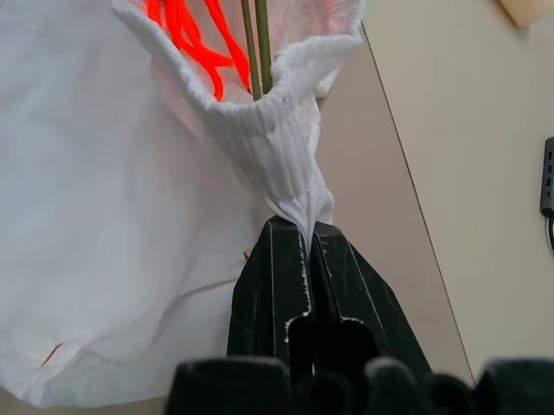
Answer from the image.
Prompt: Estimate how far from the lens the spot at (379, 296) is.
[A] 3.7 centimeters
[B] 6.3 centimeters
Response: B

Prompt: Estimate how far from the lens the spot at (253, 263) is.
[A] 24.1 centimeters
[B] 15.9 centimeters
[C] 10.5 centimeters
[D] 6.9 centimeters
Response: D

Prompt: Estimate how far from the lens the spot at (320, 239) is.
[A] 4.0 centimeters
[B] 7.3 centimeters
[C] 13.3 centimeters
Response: B

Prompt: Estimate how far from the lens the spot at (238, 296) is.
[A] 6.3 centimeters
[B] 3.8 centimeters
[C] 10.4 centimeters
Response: A

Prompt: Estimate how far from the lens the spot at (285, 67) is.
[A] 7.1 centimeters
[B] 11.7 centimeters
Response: A

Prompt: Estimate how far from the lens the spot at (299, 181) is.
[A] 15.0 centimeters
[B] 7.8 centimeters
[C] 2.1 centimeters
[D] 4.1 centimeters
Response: B

